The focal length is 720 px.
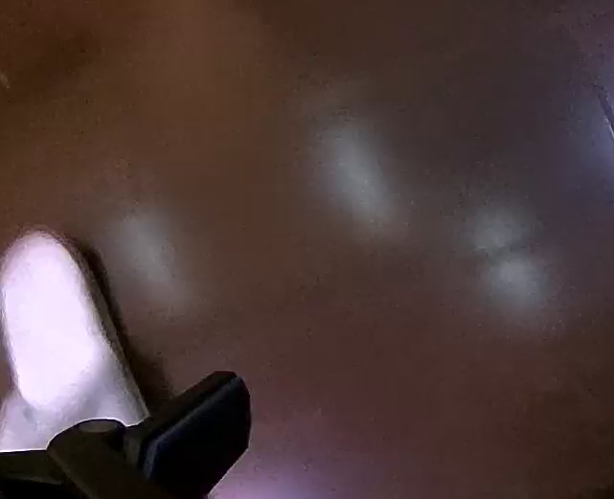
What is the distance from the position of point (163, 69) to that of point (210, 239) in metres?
0.136

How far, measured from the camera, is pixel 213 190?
1.459 feet

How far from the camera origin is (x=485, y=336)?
13.92 inches

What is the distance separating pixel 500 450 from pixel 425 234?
121 mm

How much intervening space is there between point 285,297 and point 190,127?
138mm

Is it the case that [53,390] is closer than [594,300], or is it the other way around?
[594,300]

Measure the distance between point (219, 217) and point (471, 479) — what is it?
8.42 inches

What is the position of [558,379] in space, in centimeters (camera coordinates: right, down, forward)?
(12.3, 6.6, 33.3)

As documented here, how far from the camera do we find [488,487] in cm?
33.6

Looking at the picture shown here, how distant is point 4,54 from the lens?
57.7 cm

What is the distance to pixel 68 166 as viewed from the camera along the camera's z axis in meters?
0.506

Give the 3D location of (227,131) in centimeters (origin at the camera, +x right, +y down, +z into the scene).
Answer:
(-5.2, -7.4, 45.0)

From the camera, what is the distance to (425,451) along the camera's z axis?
1.162ft

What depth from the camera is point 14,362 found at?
0.465m

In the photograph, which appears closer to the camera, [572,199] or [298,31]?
[572,199]

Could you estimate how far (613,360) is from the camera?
1.061 ft

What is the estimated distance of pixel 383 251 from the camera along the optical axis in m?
0.388

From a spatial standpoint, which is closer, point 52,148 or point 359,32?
point 359,32

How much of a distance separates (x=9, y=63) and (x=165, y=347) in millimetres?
310

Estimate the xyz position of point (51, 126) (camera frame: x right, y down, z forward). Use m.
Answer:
(-0.203, -0.091, 0.525)

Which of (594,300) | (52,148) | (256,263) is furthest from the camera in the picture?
(52,148)

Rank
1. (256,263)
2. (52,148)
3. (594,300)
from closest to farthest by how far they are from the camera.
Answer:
(594,300) < (256,263) < (52,148)

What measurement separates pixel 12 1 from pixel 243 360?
41.7cm
